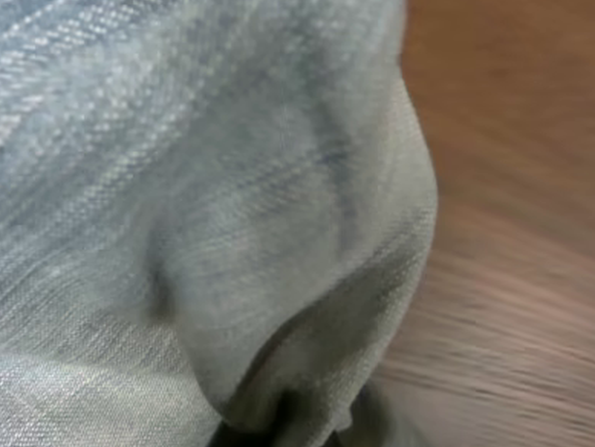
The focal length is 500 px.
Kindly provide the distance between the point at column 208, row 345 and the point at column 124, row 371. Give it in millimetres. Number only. 19
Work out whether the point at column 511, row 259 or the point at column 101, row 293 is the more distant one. point at column 511, row 259
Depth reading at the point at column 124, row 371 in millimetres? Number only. 104
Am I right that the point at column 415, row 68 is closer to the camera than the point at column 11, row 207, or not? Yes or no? No.
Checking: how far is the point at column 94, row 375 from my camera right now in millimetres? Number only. 102
